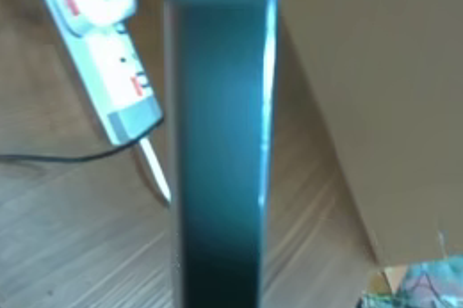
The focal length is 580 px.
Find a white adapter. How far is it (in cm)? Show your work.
Position in the image: (88, 0)
Edges: (63, 38), (135, 5)
Apparent size = sqrt((135 - 63)**2 + (38 - 5)**2) = 79 px
Real size ~ 6.9 cm
Depth = focal length * real size / apparent size = 580 * 6.9 / 79 = 50.7 cm
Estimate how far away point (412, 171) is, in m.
0.846
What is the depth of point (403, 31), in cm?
76.8
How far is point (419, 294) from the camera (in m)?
2.509
